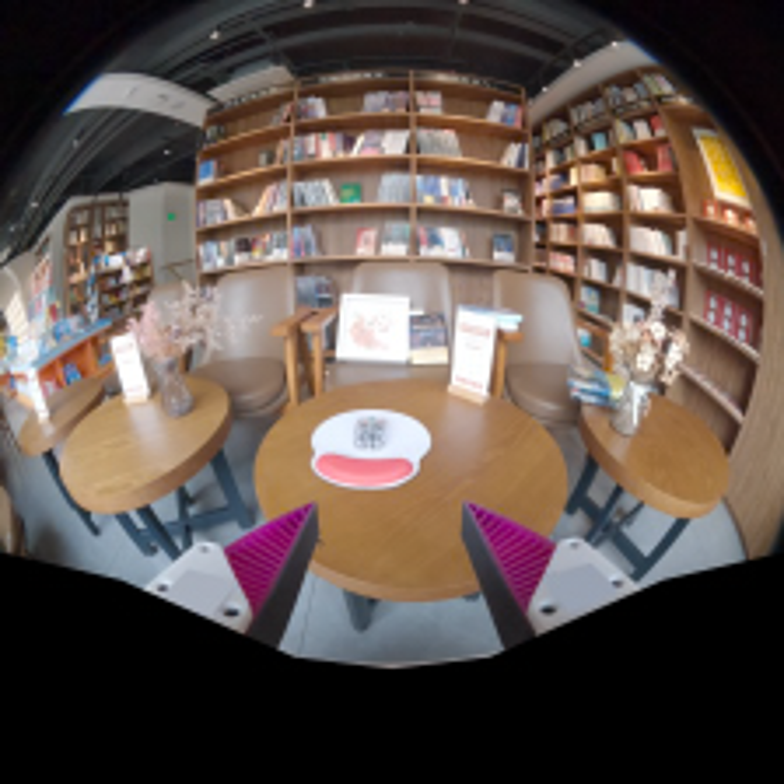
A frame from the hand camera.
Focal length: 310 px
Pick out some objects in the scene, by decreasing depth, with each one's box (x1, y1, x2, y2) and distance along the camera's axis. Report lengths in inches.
- book: [357, 228, 378, 256], 85.8 in
- book: [494, 234, 514, 262], 81.2 in
- book: [340, 182, 360, 203], 76.6 in
- book: [500, 189, 522, 214], 72.7 in
- book: [200, 161, 220, 186], 61.9 in
- brown leather chair: [304, 262, 455, 396], 52.1 in
- framed picture: [336, 294, 410, 364], 50.7 in
- brown leather chair: [494, 270, 581, 427], 50.2 in
- book: [410, 312, 448, 364], 50.0 in
- brown leather chair: [192, 266, 312, 416], 48.7 in
- white sign stand: [448, 308, 497, 402], 28.2 in
- glass flower vase: [154, 357, 192, 416], 24.8 in
- glass flower vase: [609, 382, 654, 438], 22.2 in
- white red mouse pad: [312, 410, 430, 490], 21.2 in

